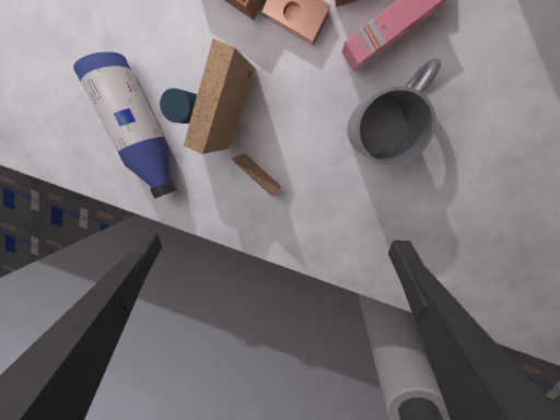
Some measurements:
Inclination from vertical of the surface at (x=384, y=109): 90 degrees
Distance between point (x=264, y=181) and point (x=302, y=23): 16.7 cm
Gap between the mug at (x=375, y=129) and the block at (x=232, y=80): 12.3 cm
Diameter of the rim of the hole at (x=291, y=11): 1.8 cm
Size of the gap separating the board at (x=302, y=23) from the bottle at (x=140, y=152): 16.2 cm
